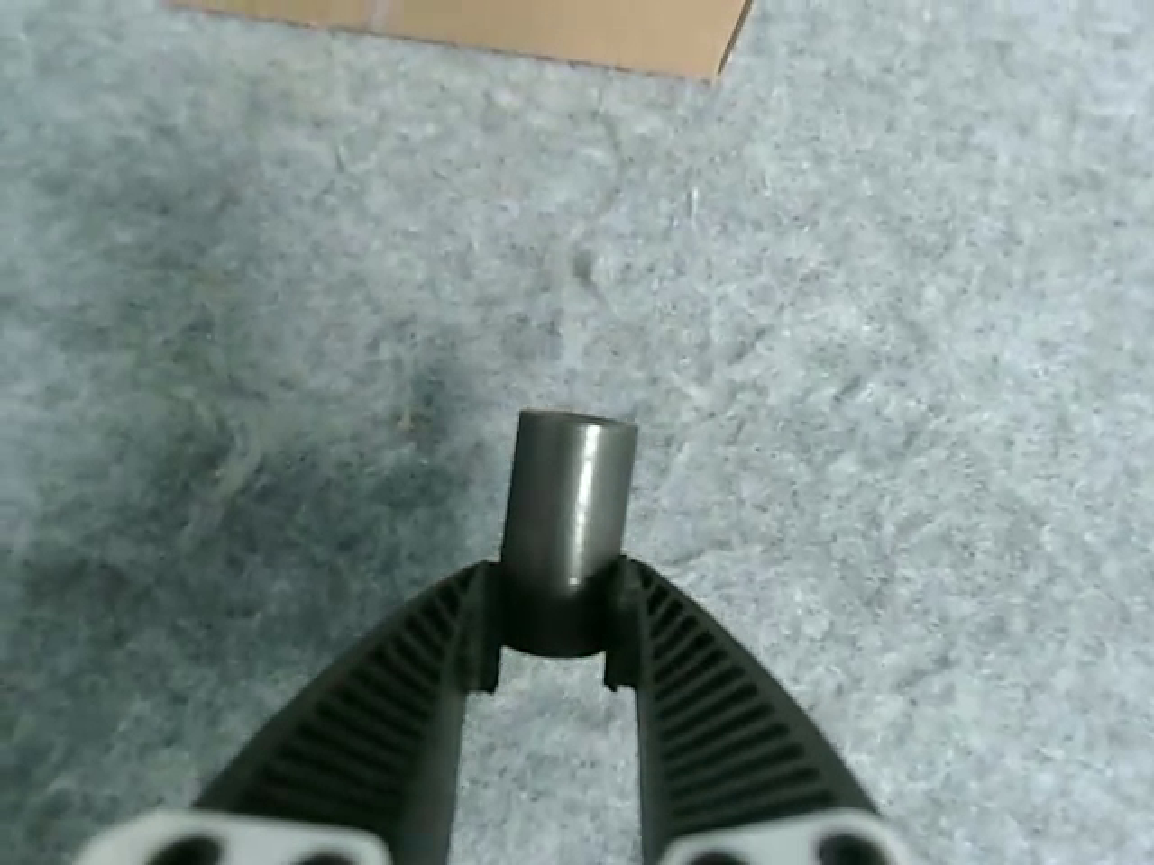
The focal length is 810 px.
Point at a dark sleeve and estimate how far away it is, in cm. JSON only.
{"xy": [570, 496], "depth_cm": 12.3}
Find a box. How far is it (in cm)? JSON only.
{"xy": [489, 27], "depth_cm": 21.2}
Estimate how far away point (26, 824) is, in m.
0.147
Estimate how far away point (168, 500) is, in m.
0.169
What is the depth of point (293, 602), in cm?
16.6
